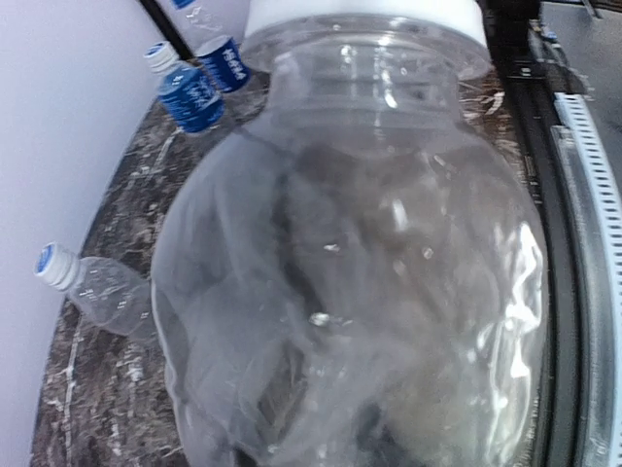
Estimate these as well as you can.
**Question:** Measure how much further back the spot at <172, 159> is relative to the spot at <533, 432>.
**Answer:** 33.5 cm

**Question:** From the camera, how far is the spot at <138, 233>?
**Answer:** 49.0 cm

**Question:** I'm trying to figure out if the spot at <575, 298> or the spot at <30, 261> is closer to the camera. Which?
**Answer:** the spot at <575, 298>

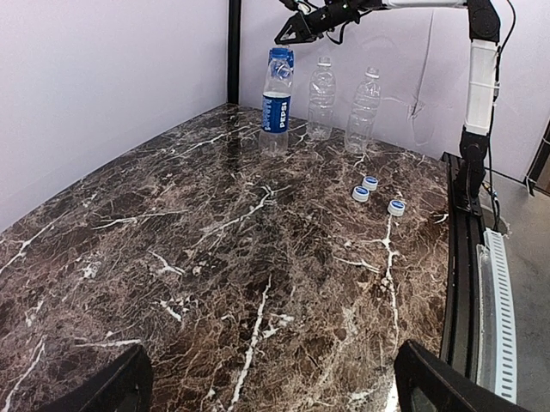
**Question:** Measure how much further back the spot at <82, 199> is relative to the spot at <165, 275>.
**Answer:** 12.0 cm

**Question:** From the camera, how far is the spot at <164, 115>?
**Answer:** 75.2 cm

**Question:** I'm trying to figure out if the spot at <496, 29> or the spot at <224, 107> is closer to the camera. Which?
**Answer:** the spot at <496, 29>

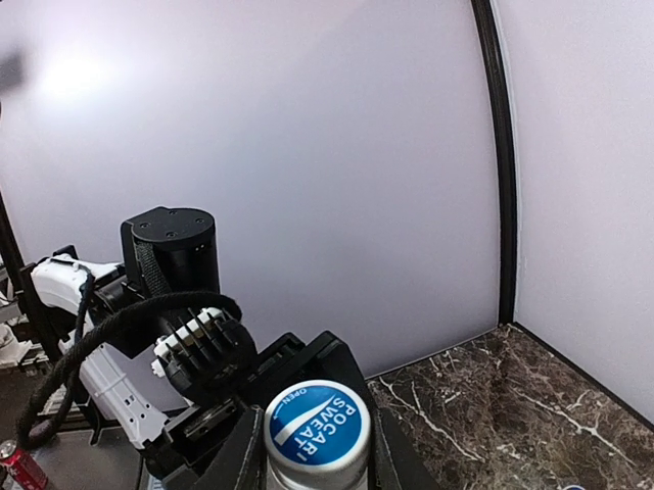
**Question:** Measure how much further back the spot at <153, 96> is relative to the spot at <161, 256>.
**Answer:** 29.5 cm

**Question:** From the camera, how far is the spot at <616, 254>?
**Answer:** 43.9 cm

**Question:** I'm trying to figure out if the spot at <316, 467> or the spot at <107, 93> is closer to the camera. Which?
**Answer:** the spot at <316, 467>

